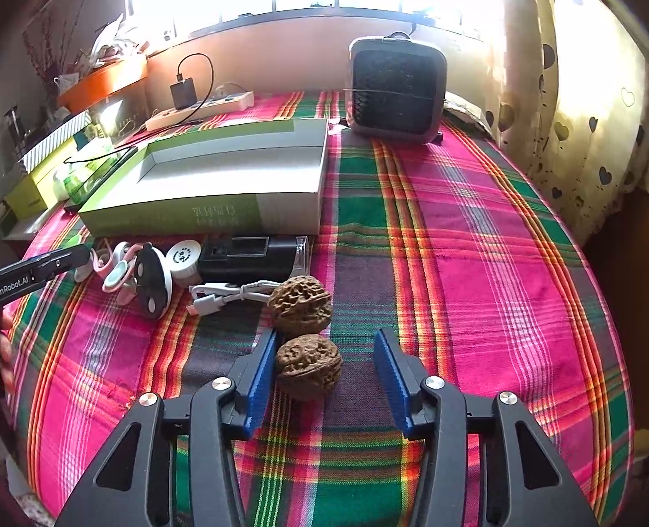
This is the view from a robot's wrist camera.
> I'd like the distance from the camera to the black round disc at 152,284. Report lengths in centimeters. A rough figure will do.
13
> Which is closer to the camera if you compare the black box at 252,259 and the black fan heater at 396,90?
black box
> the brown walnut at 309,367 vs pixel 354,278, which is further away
pixel 354,278
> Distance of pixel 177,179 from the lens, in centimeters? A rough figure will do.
24
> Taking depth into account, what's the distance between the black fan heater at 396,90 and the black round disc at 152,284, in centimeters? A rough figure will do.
29
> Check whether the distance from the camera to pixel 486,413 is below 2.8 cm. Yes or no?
no
